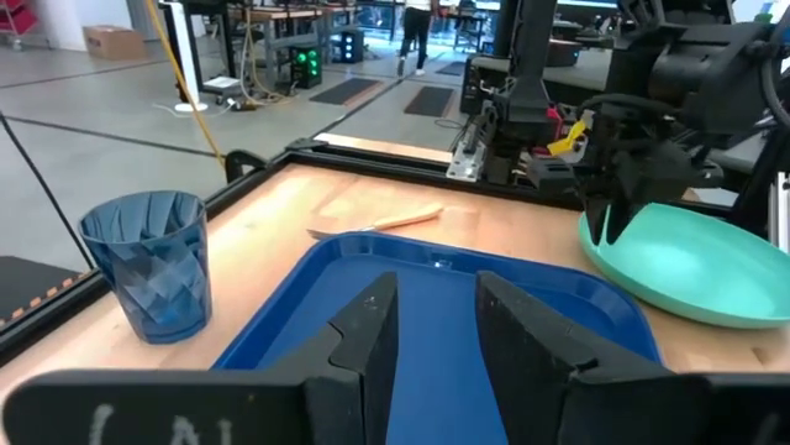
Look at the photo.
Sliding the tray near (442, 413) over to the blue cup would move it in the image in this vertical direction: up.
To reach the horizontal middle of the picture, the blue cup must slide right.
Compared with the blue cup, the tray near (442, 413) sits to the right in the photo.
